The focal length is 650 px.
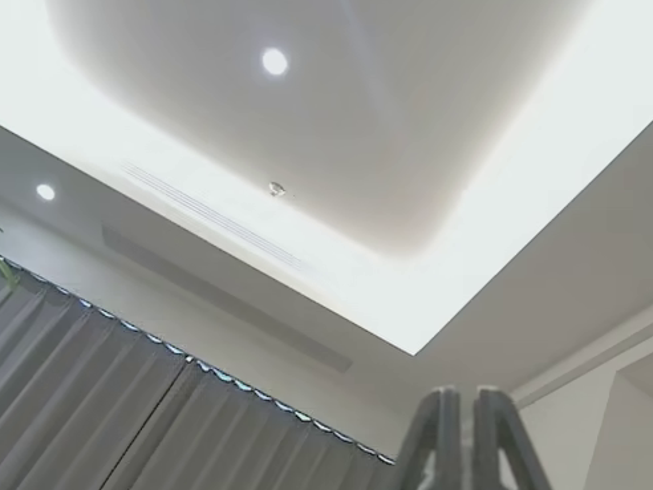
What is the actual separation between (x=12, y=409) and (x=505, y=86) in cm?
290.8

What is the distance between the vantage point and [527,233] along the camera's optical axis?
89.54 inches

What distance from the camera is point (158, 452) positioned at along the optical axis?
3.57 metres

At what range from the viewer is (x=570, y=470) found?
83.36 inches

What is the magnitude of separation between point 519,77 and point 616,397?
1154 millimetres

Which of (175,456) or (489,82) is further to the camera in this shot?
(175,456)

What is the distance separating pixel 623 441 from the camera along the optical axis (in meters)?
2.08

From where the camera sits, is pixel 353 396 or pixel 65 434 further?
pixel 353 396

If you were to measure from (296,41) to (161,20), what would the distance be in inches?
22.11

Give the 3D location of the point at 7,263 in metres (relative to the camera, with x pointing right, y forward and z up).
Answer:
(-1.679, 3.877, -0.123)

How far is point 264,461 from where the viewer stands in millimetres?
3665

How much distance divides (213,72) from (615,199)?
1.60m

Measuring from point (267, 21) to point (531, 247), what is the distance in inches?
46.43

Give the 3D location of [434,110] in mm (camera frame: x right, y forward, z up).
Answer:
(373, 2291, 455)

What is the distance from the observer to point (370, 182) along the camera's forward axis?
2741 millimetres

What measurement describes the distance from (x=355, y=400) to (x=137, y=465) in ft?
4.08

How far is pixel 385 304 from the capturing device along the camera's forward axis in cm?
330.8

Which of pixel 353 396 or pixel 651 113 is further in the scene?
pixel 353 396

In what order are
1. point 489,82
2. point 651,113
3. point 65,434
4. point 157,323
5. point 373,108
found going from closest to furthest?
1. point 651,113
2. point 489,82
3. point 373,108
4. point 65,434
5. point 157,323

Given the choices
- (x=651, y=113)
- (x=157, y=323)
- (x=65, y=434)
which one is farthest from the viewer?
(x=157, y=323)

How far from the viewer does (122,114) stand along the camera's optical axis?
10.660ft

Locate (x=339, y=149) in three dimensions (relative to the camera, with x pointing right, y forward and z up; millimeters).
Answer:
(59, 2689, 368)

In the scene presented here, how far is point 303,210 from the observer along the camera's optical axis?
3.11m
